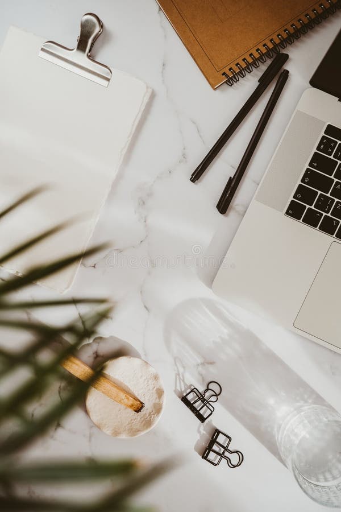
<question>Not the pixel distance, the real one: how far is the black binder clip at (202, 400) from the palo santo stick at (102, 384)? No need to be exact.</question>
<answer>10 centimeters</answer>
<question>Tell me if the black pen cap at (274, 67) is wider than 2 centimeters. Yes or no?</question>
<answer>no</answer>
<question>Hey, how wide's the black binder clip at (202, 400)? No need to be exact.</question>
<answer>3 centimeters</answer>
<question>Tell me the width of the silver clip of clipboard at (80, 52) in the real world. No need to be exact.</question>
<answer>6 centimeters</answer>
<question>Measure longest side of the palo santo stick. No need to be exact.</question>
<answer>8 centimeters</answer>
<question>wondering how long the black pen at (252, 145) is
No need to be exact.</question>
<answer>15 centimeters</answer>
